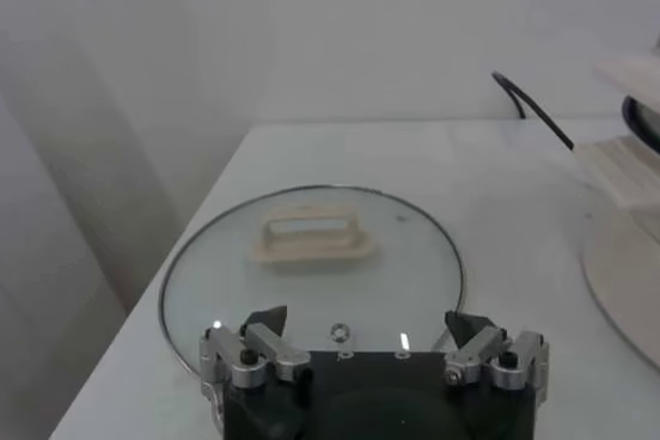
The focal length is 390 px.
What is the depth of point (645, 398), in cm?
26.6
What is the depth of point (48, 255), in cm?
56.9
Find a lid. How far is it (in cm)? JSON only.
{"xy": [335, 252], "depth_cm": 35.0}
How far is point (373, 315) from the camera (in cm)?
32.5
